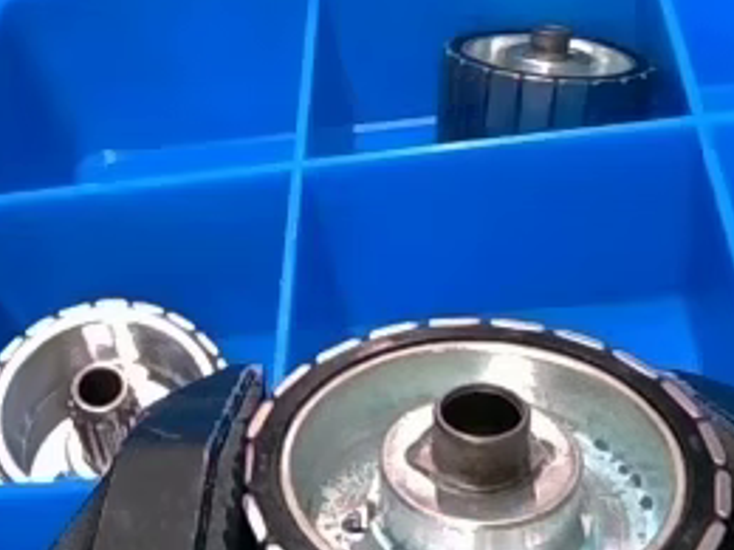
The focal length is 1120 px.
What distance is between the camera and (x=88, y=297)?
16.3 cm

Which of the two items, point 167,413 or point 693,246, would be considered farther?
point 693,246

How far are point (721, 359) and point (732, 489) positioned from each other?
7.1 cm

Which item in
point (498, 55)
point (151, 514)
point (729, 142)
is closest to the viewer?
point (151, 514)

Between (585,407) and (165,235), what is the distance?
0.282ft

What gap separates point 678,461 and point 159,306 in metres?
0.100

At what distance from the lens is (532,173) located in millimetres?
151

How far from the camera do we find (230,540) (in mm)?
75

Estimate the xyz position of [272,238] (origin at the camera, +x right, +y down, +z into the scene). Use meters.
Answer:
(-0.014, -0.005, 0.158)

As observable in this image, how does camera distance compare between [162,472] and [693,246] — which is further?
[693,246]

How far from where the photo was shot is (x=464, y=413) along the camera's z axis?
0.261 feet

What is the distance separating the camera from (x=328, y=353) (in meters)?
0.090

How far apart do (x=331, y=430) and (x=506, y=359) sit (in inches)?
0.61

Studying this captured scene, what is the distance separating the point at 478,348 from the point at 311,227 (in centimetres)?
6.7

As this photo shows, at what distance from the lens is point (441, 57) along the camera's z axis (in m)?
0.183

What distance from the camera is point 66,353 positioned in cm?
15.4

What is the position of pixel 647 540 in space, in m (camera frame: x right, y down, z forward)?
(0.019, 0.018, 0.076)

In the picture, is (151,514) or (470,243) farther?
(470,243)

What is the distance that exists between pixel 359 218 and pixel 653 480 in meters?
0.082

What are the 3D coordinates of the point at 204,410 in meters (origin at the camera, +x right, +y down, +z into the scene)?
(-0.013, 0.011, 0.087)

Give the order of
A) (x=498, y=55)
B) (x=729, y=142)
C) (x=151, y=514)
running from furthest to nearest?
1. (x=498, y=55)
2. (x=729, y=142)
3. (x=151, y=514)

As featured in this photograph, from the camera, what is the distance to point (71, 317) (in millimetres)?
155

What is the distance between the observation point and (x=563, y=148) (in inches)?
5.87
